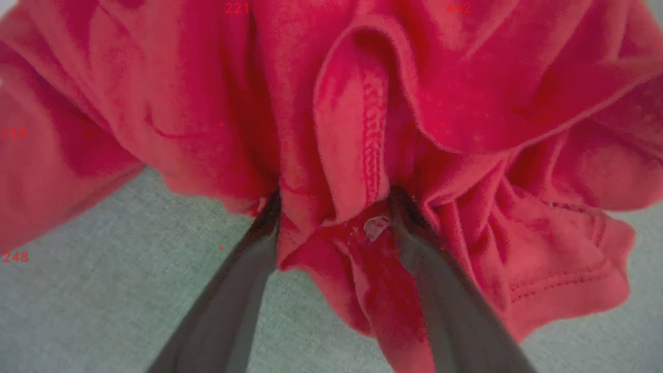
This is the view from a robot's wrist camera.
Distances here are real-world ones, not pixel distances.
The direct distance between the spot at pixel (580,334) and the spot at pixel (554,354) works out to 2 centimetres.
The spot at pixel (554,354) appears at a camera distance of 12 centimetres.
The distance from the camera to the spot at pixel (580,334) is 12 centimetres.
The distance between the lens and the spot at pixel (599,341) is 13 centimetres.
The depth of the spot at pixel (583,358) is 13 centimetres.
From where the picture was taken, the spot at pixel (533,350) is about 12 centimetres away.
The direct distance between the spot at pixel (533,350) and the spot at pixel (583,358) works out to 4 centimetres.
